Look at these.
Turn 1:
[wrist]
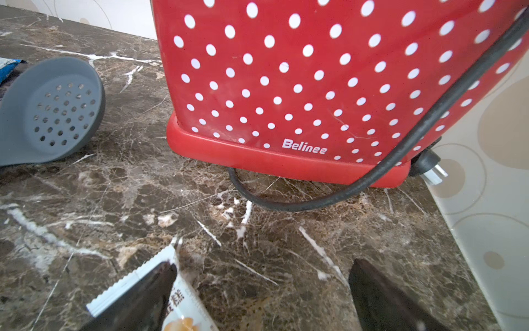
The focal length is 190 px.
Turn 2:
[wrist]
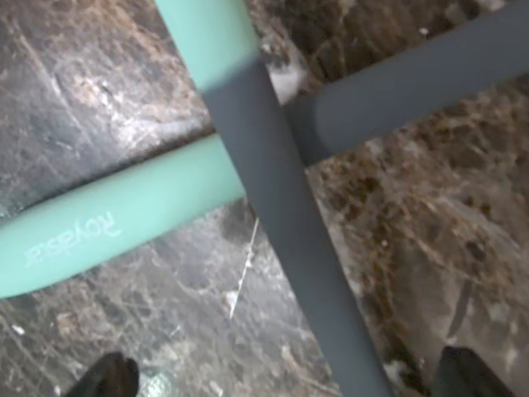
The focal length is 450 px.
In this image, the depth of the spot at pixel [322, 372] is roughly 13.5 centimeters.
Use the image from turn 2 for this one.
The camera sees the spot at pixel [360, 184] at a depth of 10.9 centimeters.
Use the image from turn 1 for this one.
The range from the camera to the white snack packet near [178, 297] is 12.4 centimeters.
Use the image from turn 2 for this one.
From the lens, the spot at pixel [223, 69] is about 8.0 centimeters away.
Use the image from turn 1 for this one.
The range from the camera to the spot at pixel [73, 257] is 13.9 centimeters.
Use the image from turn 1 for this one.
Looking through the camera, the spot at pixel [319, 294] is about 15.2 centimeters away.
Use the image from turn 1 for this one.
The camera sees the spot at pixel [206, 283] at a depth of 14.3 centimeters.
